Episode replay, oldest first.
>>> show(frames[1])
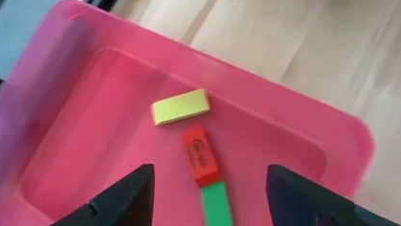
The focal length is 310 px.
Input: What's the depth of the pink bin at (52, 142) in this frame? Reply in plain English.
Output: Roughly 0.291 m.
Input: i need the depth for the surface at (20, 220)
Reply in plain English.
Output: Looks like 0.272 m.
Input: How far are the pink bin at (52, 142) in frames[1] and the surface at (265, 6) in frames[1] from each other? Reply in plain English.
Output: 0.236 m
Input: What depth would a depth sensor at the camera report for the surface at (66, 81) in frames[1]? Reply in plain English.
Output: The depth is 0.292 m.
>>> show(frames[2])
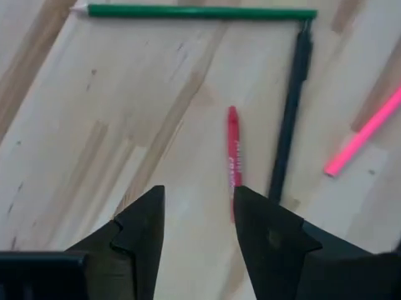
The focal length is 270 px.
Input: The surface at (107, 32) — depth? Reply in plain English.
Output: The depth is 0.176 m.
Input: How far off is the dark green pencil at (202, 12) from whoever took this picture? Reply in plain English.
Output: Around 0.187 m.
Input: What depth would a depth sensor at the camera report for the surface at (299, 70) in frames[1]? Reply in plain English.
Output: Somewhere near 0.262 m.
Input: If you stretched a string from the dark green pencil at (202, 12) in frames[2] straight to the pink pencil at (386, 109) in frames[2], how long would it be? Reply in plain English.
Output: ~0.164 m
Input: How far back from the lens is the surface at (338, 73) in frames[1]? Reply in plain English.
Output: The camera is 0.255 m from the surface at (338, 73) in frames[1].
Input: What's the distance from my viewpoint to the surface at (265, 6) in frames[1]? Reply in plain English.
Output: I'd estimate 0.284 m.
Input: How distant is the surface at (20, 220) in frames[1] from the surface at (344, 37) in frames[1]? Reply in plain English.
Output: Best guess: 0.326 m.
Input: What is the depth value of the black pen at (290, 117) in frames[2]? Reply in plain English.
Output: It's 0.207 m away.
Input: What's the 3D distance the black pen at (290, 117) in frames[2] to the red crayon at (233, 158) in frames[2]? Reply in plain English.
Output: It's about 0.052 m.
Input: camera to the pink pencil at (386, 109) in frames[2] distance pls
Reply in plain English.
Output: The depth is 0.226 m.
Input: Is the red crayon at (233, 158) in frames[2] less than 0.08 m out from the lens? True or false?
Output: false
